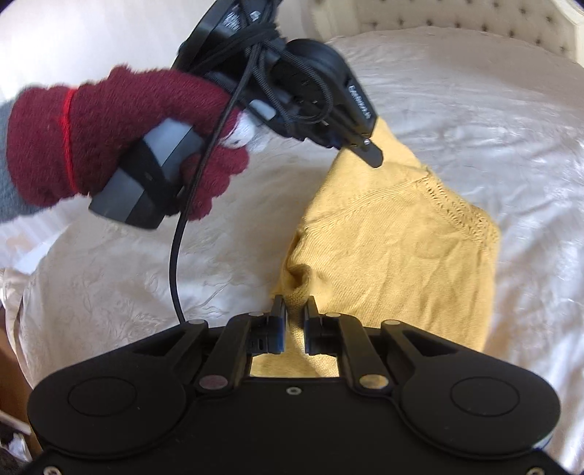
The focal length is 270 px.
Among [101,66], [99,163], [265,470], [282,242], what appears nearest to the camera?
[265,470]

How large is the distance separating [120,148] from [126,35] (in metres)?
1.412

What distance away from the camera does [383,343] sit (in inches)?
3.22

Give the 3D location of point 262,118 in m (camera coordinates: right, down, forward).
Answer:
(-0.017, -0.060, 0.127)

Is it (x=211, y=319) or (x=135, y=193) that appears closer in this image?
(x=135, y=193)

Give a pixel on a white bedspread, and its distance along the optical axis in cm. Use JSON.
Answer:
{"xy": [492, 121], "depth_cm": 40.9}

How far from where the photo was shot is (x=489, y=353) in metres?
0.174

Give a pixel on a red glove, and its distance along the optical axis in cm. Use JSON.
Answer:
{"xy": [120, 139], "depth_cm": 9.9}

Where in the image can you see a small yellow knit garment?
(394,240)

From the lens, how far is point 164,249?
370mm

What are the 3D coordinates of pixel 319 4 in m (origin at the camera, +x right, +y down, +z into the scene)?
(0.137, -1.334, 1.121)

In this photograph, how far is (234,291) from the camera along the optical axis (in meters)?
0.297

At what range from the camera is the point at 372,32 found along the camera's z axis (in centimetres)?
105.1

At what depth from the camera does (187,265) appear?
0.338 metres

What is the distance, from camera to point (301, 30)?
1.361 m

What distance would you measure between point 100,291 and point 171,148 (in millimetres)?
347

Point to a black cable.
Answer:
(174,255)

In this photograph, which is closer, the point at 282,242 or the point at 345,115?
the point at 345,115

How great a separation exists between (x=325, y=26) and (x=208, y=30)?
1613 mm

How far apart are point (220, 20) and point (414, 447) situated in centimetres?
16.3

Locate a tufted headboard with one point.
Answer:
(456, 18)

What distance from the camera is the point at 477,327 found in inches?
7.18
